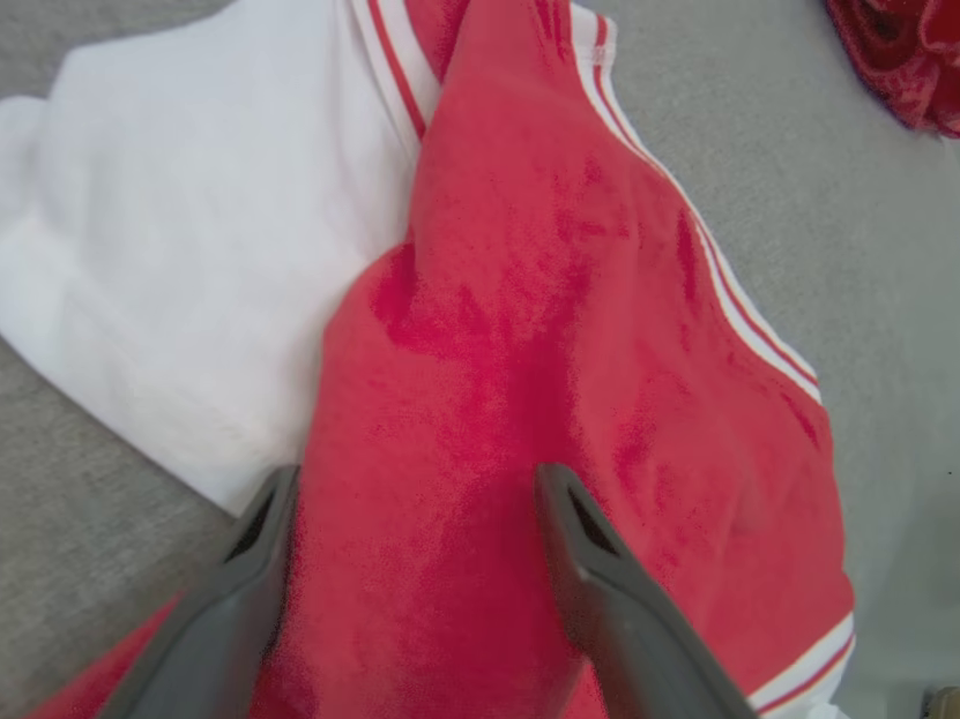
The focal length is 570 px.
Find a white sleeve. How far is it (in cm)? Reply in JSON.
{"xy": [156, 267], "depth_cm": 11.1}
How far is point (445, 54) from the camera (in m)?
0.147
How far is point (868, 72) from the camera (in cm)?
29.5
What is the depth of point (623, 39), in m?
0.205
